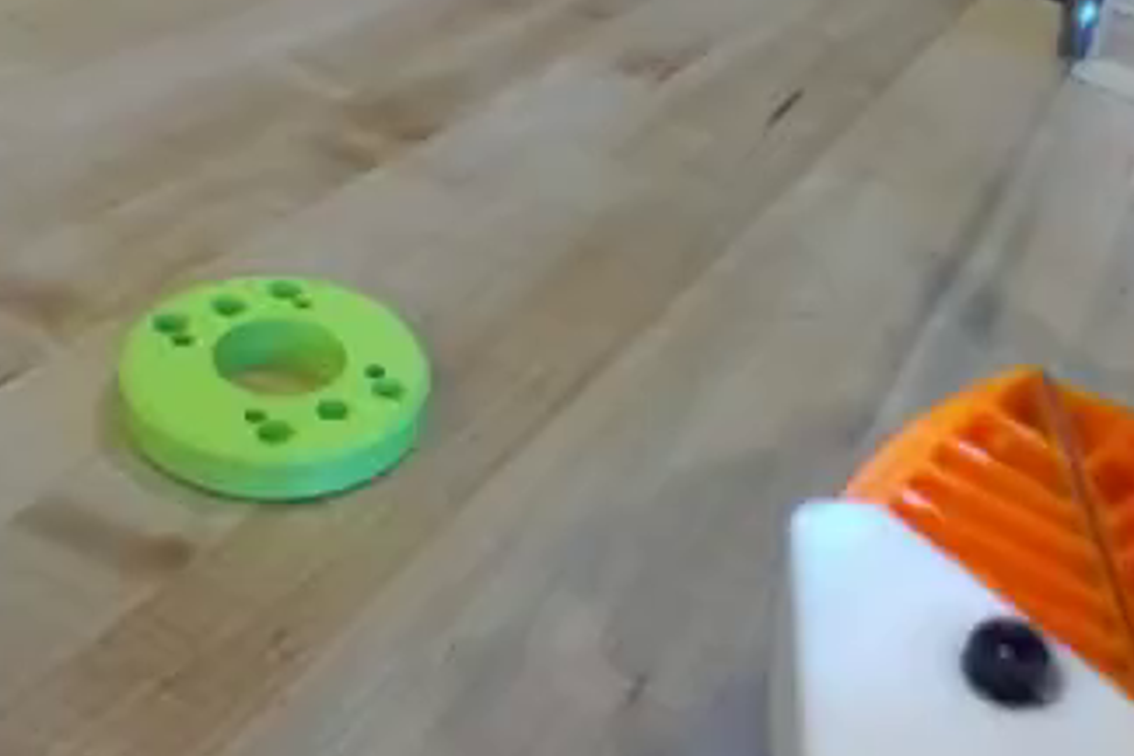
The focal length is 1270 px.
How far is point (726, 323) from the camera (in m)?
0.493
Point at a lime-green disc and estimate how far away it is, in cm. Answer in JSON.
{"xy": [271, 365], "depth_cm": 40.2}
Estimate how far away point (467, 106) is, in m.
0.583
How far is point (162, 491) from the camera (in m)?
0.362
